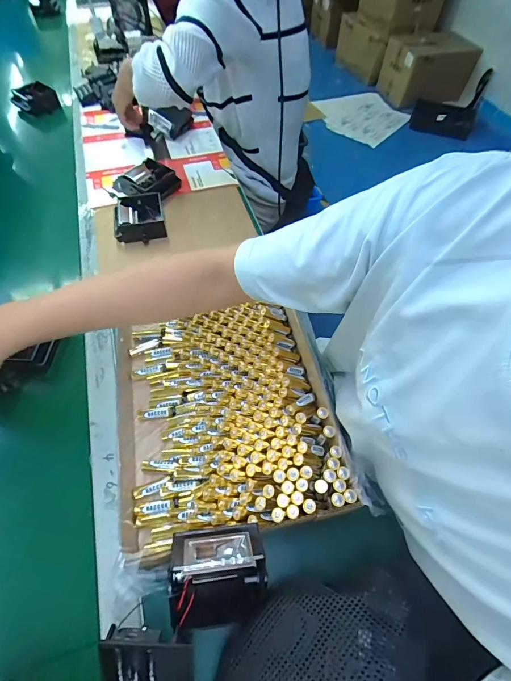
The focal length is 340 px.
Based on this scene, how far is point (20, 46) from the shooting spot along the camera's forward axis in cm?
175.5

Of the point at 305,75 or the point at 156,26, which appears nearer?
the point at 305,75

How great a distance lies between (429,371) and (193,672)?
1.167 ft

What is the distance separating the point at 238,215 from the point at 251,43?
0.30 m

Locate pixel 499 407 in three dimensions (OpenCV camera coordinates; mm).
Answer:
(149, 41, 209)

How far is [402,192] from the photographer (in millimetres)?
276

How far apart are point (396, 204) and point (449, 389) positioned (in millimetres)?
152

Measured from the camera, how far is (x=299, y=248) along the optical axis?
1.128 ft

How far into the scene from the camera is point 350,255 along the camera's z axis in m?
0.31

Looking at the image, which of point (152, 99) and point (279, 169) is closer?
point (152, 99)

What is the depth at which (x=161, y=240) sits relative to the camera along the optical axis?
0.65 metres

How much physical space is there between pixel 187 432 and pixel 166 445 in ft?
0.10

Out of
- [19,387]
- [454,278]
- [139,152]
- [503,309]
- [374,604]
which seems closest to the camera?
[503,309]

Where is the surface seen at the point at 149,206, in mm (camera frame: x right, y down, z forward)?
(-209, -263, 670)

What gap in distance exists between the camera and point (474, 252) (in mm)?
232

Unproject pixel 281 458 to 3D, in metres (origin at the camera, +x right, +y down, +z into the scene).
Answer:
(0.030, 0.139, 0.400)

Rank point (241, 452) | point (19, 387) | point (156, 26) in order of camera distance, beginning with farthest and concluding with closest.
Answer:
point (156, 26), point (19, 387), point (241, 452)

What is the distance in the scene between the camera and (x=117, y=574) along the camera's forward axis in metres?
0.33

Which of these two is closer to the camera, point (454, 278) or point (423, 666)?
point (454, 278)

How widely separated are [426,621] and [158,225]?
65.4cm

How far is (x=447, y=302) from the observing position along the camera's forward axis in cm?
23.8

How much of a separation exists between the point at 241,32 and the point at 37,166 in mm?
660

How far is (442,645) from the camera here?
0.923 ft
